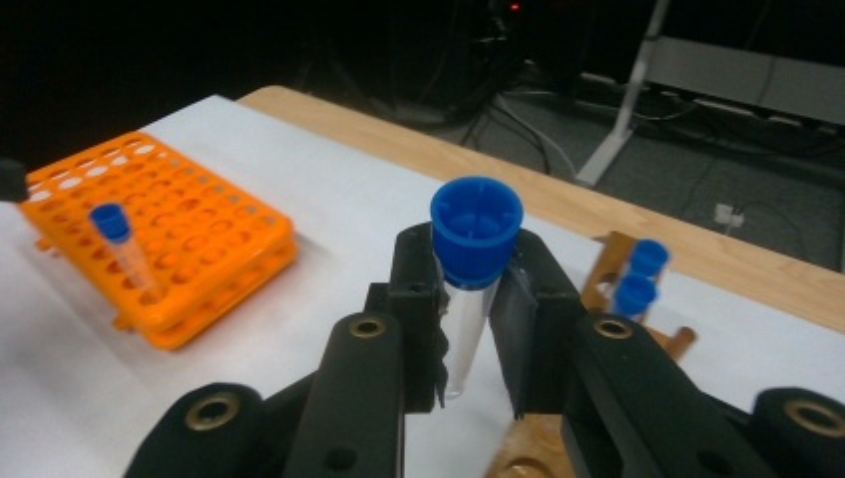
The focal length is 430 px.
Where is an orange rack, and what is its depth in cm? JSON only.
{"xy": [160, 234], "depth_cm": 32.6}
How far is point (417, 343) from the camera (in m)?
0.07
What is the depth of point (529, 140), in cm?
168.9
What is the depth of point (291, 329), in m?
0.32
